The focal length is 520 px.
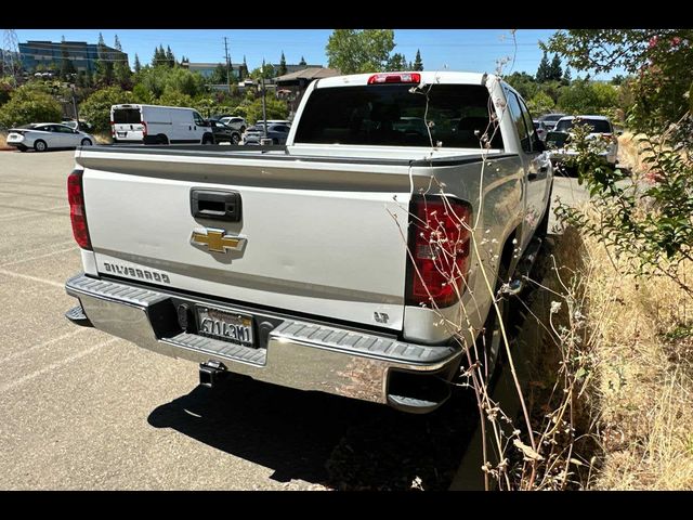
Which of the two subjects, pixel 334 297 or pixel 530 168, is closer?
pixel 334 297

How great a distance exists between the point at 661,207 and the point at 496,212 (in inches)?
43.7

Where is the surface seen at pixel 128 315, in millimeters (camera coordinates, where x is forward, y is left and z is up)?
(3031, 1269, -324)

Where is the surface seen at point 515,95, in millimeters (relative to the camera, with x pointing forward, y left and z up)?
(5086, -1654, 1601)

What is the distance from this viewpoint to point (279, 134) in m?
29.9

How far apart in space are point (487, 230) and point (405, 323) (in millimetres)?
727

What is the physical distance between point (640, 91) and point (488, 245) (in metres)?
1.84

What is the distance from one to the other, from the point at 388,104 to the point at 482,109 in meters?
0.82

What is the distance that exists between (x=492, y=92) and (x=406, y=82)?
773 millimetres

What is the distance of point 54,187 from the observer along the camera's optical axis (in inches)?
573

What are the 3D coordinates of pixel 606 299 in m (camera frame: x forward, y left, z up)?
(3.84, -1.92, -0.29)

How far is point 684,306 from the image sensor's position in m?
3.87

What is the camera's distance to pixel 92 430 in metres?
3.30

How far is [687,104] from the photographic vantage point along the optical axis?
11.7 ft

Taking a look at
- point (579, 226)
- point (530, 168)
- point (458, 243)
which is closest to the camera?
point (458, 243)

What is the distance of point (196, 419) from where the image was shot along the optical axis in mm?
3490

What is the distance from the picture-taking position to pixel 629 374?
3348mm

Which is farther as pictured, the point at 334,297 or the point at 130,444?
the point at 130,444

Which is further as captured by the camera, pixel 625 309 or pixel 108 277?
pixel 625 309

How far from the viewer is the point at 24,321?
16.4ft

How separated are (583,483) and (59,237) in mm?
8355

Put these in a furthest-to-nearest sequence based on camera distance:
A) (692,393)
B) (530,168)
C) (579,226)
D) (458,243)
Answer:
(530,168) > (579,226) > (692,393) > (458,243)

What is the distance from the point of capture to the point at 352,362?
7.92 feet
